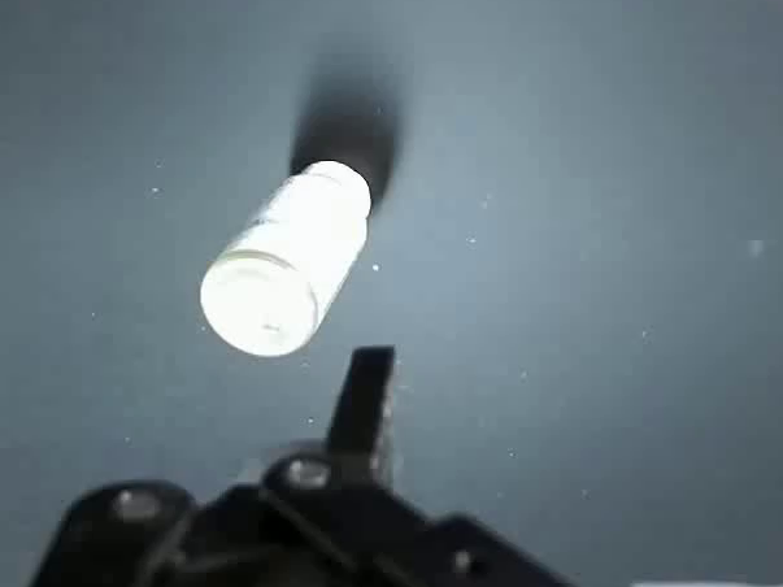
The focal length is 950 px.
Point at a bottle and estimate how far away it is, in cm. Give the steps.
Location: (272, 282)
Edge pixels: (249, 222), (336, 293)
Apparent span = √((336 - 249)² + (293 - 222)²) = 112 px
Real span ≈ 4.7 cm
Distance = focal length · real span / apparent span = 950 · 4.7 / 112 = 39.9 cm
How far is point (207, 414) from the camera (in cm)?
56.3
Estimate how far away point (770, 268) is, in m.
0.47
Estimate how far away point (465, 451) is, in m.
0.55
